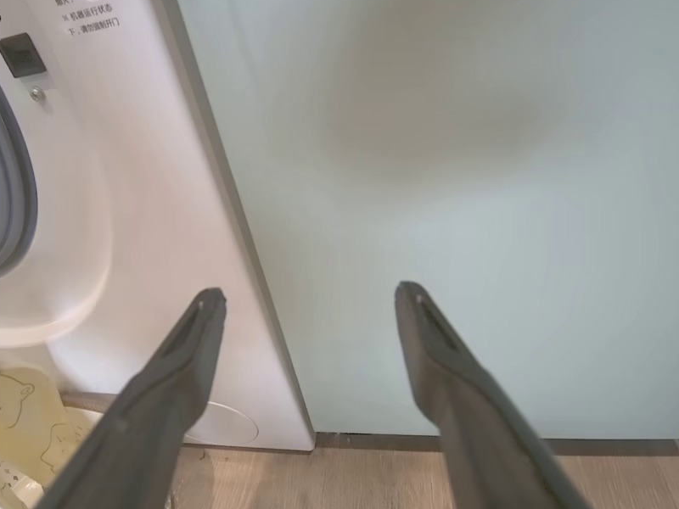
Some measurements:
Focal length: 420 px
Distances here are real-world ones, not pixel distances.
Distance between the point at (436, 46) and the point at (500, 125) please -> ~5.4 cm.
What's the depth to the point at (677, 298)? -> ~28.8 cm.
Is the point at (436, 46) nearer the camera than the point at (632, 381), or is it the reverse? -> The point at (436, 46).
